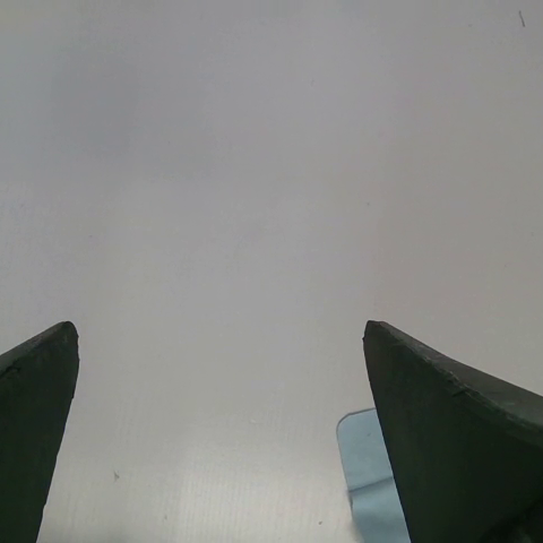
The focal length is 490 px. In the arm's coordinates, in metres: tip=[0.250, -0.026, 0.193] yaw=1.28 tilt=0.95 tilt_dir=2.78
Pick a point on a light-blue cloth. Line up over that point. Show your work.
Light-blue cloth: at (375, 509)
Going straight down, the gripper lands at: (195, 319)
Gap right in the picture: about 0.126 m
Gap up in the picture: about -0.134 m
Picture right, in the arm's axes = (cos(yaw), sin(yaw)) = (cos(1.28), sin(1.28)) = (0.287, 0.958)
Picture up, in the arm's axes = (-sin(yaw), cos(yaw)) = (-0.958, 0.287)
Move = gap right * picture right + gap up * picture up = 0.126 * (0.287, 0.958) + (-0.134) * (-0.958, 0.287) = (0.165, 0.082) m
Goal = tip + move = (0.250, -0.026) + (0.165, 0.082) = (0.415, 0.056) m
Distance to move = sqrt(0.165^2 + 0.082^2) = 0.184 m
Lined up before the move (within 0.02 m)? 0.184 >= 0.02, so no
